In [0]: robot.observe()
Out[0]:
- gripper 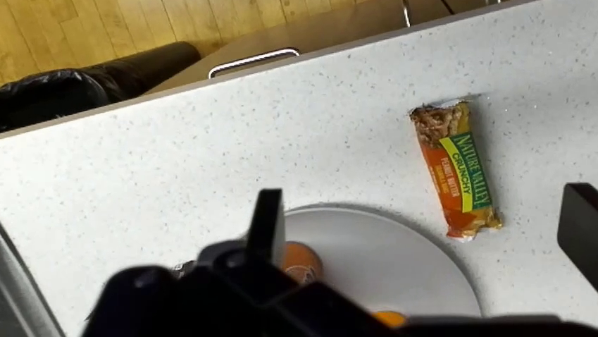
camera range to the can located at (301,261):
0.46 metres
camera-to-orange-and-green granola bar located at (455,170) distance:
0.39 metres
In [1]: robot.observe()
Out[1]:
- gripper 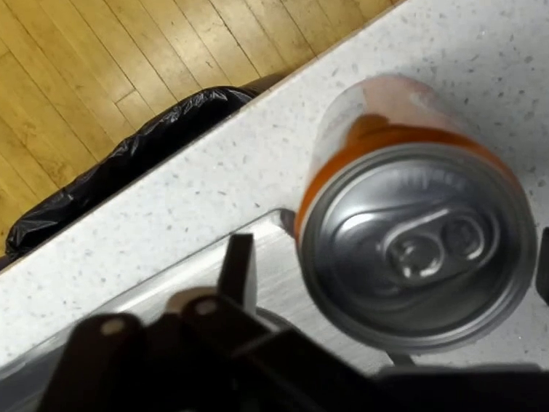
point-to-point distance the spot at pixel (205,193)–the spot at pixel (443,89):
0.11 metres
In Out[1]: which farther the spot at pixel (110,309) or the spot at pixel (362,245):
The spot at pixel (110,309)
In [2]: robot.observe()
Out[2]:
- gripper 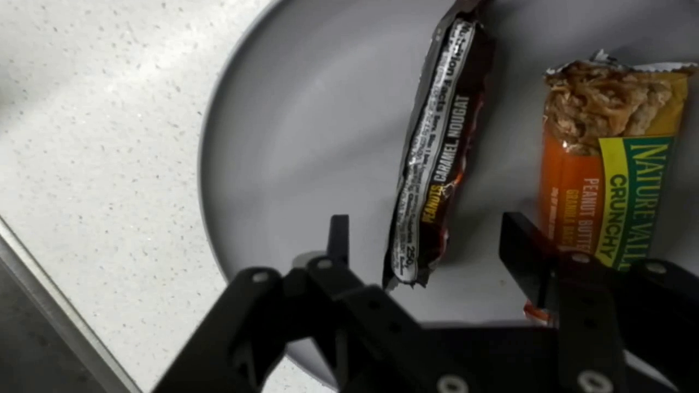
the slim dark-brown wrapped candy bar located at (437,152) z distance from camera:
0.16 metres
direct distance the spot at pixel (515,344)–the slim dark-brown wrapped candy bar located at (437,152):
0.09 metres
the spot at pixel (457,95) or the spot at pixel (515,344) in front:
The spot at pixel (515,344)
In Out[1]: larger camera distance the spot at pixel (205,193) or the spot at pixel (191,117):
The spot at pixel (191,117)
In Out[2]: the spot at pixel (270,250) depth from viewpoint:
0.24 metres
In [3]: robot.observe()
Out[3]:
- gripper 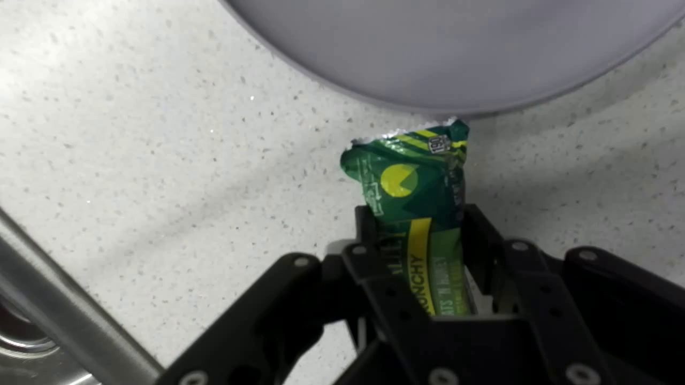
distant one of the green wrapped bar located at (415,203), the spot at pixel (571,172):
The spot at pixel (571,172)
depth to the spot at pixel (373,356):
0.08 metres
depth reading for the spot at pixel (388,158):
0.16 metres
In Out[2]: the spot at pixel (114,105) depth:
0.23 metres
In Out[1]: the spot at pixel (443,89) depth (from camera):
0.21 metres
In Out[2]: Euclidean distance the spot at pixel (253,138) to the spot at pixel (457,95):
0.11 metres
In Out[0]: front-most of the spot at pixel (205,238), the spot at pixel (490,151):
The spot at pixel (490,151)
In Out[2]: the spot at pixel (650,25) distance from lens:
0.15 metres
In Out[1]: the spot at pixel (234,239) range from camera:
0.15 metres
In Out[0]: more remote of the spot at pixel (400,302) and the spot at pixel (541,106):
The spot at pixel (400,302)
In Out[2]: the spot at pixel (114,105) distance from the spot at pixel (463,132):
0.20 metres
